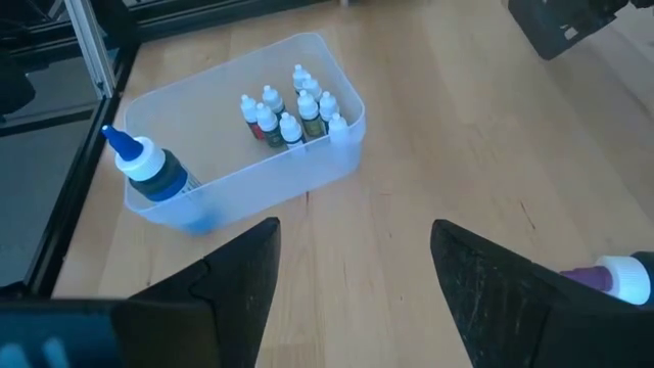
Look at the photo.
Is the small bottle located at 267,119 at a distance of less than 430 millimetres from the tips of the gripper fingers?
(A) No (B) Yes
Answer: (B) Yes
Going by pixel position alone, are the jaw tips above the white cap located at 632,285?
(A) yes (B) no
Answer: (A) yes
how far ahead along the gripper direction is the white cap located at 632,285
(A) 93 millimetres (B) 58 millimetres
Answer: (B) 58 millimetres
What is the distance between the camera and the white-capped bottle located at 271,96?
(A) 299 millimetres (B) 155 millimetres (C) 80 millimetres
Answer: (A) 299 millimetres
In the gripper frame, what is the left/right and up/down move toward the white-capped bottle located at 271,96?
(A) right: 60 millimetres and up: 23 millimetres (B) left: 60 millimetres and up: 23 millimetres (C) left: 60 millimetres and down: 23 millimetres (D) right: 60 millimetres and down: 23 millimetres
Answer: (B) left: 60 millimetres and up: 23 millimetres
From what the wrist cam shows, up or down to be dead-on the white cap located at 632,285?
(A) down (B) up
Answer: (A) down
